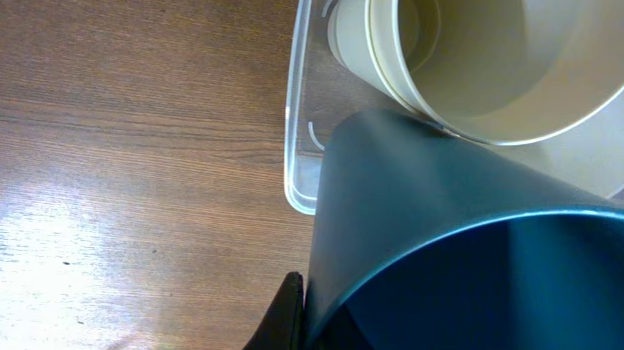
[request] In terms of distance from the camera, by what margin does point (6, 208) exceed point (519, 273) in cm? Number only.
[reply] 19.3
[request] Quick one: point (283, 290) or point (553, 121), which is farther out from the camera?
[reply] point (553, 121)
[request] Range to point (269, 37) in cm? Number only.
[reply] 27.9
